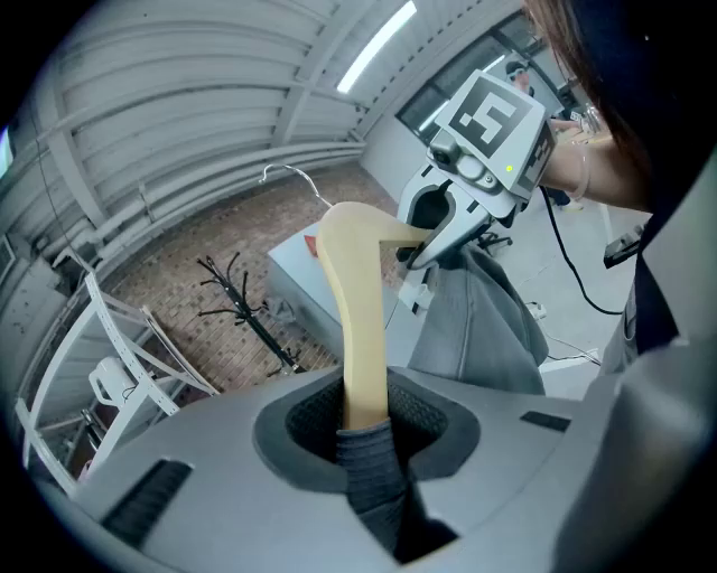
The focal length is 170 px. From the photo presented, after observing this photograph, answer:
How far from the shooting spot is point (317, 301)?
2.994 ft

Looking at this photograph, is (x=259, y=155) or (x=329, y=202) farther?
(x=329, y=202)

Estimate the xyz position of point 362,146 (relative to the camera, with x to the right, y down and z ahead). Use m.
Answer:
(0.020, -2.543, 2.569)

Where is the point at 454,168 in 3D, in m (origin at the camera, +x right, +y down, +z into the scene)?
(0.088, -0.111, 0.129)

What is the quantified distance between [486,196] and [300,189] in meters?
2.361

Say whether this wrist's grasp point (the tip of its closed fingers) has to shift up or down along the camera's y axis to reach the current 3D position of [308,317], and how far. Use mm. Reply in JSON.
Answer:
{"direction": "down", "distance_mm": 171}

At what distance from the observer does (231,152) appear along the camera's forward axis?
49.74 inches

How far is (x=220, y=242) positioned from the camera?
1211 millimetres

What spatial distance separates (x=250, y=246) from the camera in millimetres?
1371

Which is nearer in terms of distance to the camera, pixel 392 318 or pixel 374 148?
pixel 392 318

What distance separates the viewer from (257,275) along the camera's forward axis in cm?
133.2

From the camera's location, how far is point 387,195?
322.1 cm

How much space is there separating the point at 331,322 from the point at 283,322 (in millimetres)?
280

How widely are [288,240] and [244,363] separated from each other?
0.968 m

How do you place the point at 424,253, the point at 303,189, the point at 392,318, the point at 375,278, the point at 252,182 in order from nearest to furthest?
1. the point at 375,278
2. the point at 424,253
3. the point at 392,318
4. the point at 252,182
5. the point at 303,189

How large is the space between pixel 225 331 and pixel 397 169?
358.1 centimetres

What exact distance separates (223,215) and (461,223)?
75.65 inches

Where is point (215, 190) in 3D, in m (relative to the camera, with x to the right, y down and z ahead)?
(-1.311, -0.851, 1.121)

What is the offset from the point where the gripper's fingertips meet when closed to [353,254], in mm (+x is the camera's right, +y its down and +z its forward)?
(-13, -74, 0)

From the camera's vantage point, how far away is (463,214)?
0.138 meters

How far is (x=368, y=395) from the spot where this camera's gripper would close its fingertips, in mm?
30

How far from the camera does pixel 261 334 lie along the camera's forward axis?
0.796m

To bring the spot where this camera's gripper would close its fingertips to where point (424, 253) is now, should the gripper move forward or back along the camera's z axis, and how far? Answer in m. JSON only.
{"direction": "forward", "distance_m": 0.057}

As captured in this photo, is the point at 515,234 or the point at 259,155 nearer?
the point at 259,155

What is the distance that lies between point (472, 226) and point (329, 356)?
1.533 metres

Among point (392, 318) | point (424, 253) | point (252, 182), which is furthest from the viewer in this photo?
point (252, 182)

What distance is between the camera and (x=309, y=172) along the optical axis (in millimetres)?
2157
